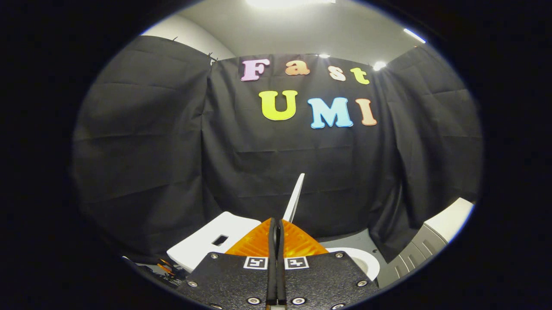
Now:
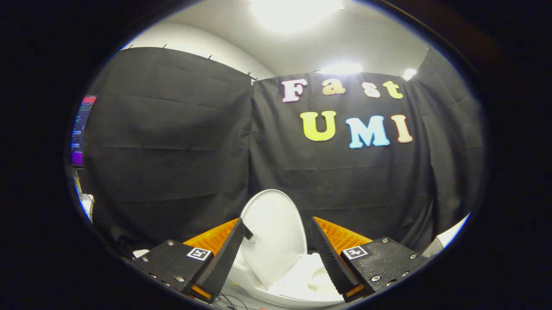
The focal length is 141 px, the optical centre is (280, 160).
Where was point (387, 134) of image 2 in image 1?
[350, 116]
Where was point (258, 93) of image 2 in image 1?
[215, 73]
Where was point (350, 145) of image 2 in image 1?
[311, 125]
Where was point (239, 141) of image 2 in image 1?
[191, 123]
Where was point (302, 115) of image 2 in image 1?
[260, 94]
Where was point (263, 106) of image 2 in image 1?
[219, 84]
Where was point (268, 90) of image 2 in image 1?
[227, 69]
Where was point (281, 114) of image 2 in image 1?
[238, 93]
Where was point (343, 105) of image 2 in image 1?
[306, 86]
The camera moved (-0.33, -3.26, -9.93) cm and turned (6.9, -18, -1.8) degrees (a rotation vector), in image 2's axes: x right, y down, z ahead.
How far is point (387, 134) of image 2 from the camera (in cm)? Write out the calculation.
Same point in image 1: (350, 116)
Lens distortion: too large to triangulate
Depth ~ 96.9 cm
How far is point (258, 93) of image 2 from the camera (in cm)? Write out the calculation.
Same point in image 1: (215, 73)
Lens distortion: too large to triangulate
Depth ~ 138.9 cm
